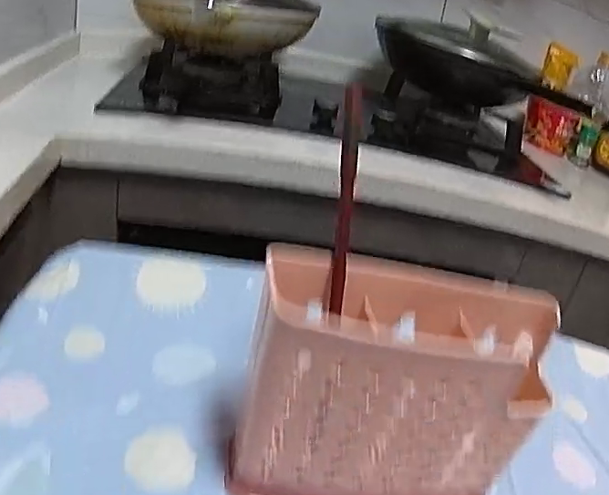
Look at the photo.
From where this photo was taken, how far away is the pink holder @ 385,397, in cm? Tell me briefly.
I'd say 27.4 cm.
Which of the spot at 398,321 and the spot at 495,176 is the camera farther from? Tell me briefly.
My answer is the spot at 495,176.
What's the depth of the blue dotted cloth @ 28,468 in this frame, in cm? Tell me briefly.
Close to 29.1 cm.
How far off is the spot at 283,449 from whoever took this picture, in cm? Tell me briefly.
About 29.4 cm.
